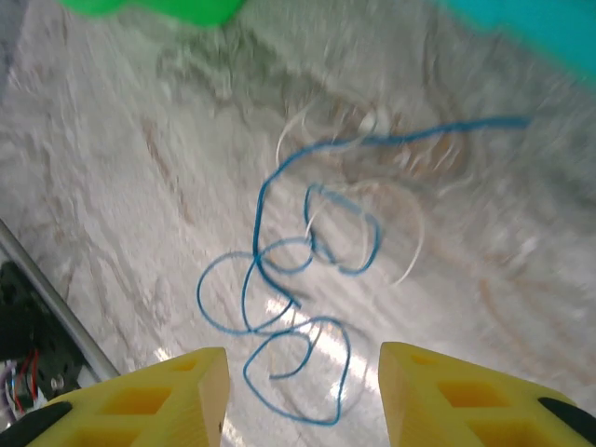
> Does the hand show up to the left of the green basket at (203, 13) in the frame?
no
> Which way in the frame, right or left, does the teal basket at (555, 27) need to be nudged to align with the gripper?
left
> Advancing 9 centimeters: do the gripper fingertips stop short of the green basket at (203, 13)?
yes
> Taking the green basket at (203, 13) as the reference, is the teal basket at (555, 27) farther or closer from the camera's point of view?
closer
